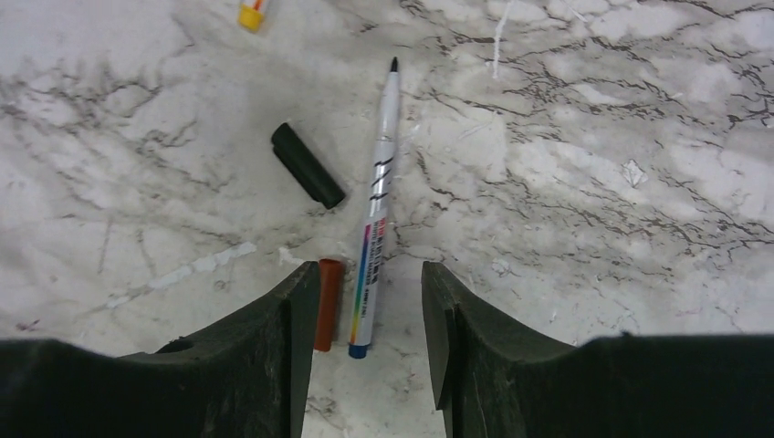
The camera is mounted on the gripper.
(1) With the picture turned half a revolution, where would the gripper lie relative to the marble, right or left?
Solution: right
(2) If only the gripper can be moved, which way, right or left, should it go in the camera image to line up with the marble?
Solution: right
